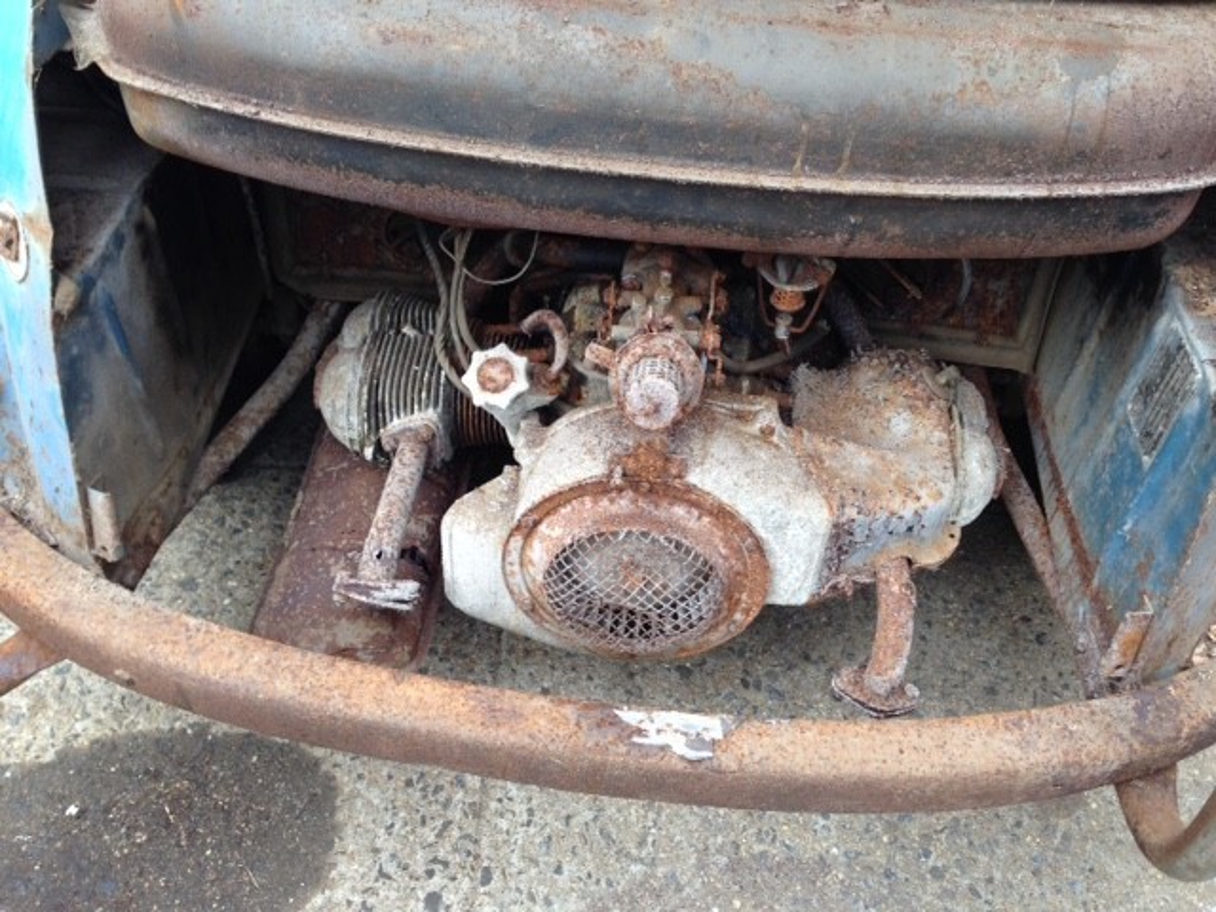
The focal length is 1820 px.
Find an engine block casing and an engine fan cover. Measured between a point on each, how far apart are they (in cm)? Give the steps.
Engine block casing: at (717, 512), depth: about 154.4 cm
Engine fan cover: at (637, 569), depth: about 155.9 cm
Gap across the image: about 8.4 cm
Depth gap = 155.9 - 154.4 = 1.5 cm
Distance = sqrt(gap across the image^2 + depth gap^2) = sqrt(8.4^2 + 1.5^2) = 8.5 cm
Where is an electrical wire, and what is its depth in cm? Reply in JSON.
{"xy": [441, 308], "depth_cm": 177.1}
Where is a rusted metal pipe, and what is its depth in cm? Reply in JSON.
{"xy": [1036, 542], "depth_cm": 172.3}
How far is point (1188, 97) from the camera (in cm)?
142.7
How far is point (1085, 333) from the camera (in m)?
1.741
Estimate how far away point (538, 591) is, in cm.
160.0
